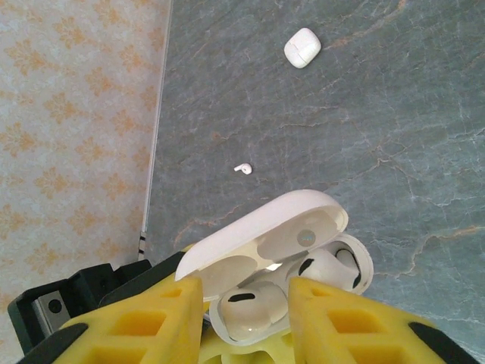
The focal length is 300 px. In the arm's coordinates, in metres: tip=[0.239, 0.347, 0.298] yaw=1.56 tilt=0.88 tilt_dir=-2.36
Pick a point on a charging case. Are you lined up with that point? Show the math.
Charging case: at (304, 220)
Going straight down, the gripper lands at: (252, 289)
Gap right in the image: about 0.019 m
Gap up in the image: about 0.022 m
Image right, in the arm's axes = (cos(yaw), sin(yaw)) = (cos(1.56), sin(1.56)) = (0.011, 1.000)
Image up, in the arm's axes = (-sin(yaw), cos(yaw)) = (-1.000, 0.011)
Move = gap right * image right + gap up * image up = 0.019 * (0.011, 1.000) + 0.022 * (-1.000, 0.011) = (-0.022, 0.019) m
Target = tip + move = (0.239, 0.347) + (-0.022, 0.019) = (0.217, 0.366) m
Length of the move = sqrt((-0.022)^2 + 0.019^2) = 0.029 m
Lined up (within 0.02 m)? 0.029 >= 0.02, so no
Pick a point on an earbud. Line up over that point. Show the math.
Earbud: at (251, 309)
Going straight down, the gripper lands at: (252, 289)
Gap right in the image: about 0.001 m
Gap up in the image: about -0.005 m
Image right, in the arm's axes = (cos(yaw), sin(yaw)) = (cos(1.56), sin(1.56)) = (0.011, 1.000)
Image up, in the arm's axes = (-sin(yaw), cos(yaw)) = (-1.000, 0.011)
Move = gap right * image right + gap up * image up = 0.001 * (0.011, 1.000) + (-0.005) * (-1.000, 0.011) = (0.005, 0.001) m
Target = tip + move = (0.239, 0.347) + (0.005, 0.001) = (0.244, 0.348) m
Length of the move = sqrt(0.005^2 + 0.001^2) = 0.005 m
Already lined up (within 0.02 m)? 0.005 < 0.02, so yes
